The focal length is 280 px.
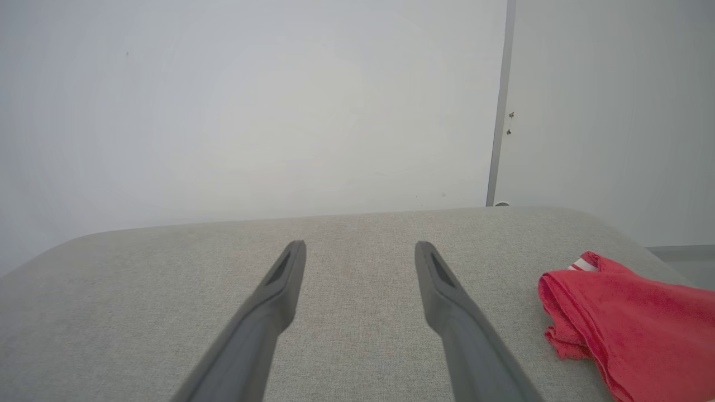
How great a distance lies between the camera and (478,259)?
13.26 inches

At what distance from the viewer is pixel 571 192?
688 millimetres

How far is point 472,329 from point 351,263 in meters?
0.28

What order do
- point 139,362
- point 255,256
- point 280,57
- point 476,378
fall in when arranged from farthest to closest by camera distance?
point 280,57 → point 255,256 → point 139,362 → point 476,378

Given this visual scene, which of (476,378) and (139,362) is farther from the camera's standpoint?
(139,362)

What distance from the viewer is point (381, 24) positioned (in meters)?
0.51

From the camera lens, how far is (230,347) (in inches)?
2.47

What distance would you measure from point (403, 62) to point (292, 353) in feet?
1.78

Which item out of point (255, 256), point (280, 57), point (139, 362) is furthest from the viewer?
point (280, 57)

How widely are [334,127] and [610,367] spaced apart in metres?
0.57

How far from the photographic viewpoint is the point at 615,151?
63.4 centimetres

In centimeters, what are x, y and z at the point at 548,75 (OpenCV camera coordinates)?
(40.4, -31.0, 56.9)

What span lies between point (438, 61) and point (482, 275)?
1.437 ft

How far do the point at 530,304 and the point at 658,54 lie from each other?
0.69 meters

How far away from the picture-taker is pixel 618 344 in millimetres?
201

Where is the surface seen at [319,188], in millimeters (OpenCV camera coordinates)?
(-90, -80, 663)

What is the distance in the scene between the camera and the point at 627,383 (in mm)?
179

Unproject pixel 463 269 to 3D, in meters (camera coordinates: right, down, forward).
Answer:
(0.124, 0.057, 0.321)

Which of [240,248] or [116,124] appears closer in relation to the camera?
[240,248]

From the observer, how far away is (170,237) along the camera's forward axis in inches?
19.71

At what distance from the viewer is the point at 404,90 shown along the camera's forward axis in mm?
565

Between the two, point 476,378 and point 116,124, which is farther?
point 116,124

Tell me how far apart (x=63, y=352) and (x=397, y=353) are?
14.02 inches
